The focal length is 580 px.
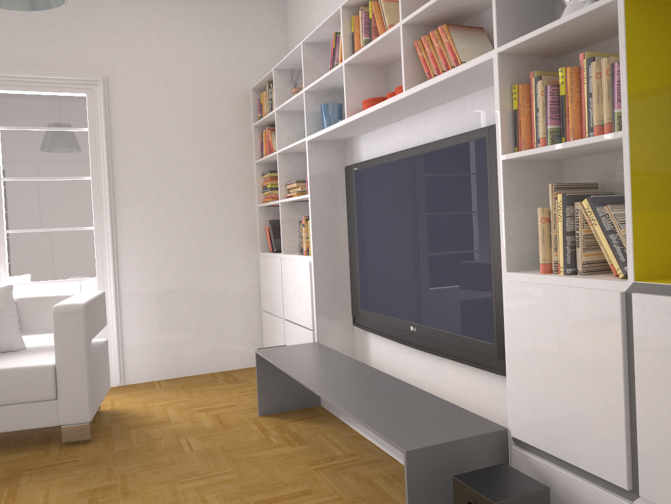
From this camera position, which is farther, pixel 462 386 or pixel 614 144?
pixel 462 386

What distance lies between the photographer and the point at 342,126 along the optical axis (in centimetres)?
344

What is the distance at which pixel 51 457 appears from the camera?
3.27 meters

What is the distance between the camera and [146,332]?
4.84 metres

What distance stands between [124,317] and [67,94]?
1.84 meters

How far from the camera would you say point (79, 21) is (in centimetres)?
463

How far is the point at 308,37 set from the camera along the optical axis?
3.83m

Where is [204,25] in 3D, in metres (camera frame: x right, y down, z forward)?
(-1.13, -1.84, 5.02)

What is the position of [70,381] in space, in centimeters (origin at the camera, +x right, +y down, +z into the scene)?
(-155, 83, 341)

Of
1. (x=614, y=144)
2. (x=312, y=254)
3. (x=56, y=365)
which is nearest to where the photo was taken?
(x=614, y=144)

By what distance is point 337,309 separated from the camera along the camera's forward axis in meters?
4.03

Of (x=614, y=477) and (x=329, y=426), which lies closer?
(x=614, y=477)

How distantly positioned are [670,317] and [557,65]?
1116mm

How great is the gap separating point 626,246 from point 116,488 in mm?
2505

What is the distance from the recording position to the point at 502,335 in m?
2.47

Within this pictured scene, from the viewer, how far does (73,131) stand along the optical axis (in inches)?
184

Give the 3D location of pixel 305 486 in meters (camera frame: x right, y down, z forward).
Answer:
(-0.14, 1.16, 2.74)

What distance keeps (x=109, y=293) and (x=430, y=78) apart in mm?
3303

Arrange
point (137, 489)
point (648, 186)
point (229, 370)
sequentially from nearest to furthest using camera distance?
point (648, 186), point (137, 489), point (229, 370)

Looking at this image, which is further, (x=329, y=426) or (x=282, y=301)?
(x=282, y=301)

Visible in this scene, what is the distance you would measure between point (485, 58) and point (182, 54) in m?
3.47

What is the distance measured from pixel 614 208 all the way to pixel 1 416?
3361 millimetres

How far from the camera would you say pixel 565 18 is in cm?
180
